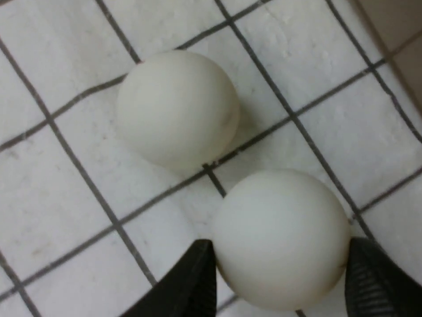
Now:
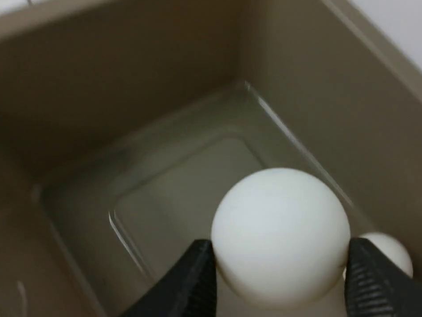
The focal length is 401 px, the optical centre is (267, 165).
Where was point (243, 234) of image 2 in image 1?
moved
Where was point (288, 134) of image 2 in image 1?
out of view
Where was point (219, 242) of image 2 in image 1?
moved
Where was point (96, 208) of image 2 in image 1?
out of view
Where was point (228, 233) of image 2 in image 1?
moved
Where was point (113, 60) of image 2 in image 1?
out of view
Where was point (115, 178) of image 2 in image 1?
out of view
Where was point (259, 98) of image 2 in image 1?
out of view
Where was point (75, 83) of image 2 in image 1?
out of view
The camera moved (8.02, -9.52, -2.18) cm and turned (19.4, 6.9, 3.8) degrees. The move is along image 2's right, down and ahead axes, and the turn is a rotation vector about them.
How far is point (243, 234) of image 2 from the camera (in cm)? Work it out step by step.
Match in image 1: it moved, so can't triangulate
Depth ≈ 10.5 cm
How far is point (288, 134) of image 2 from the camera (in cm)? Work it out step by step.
Match in image 1: out of view, so can't triangulate
Depth ≈ 27.8 cm
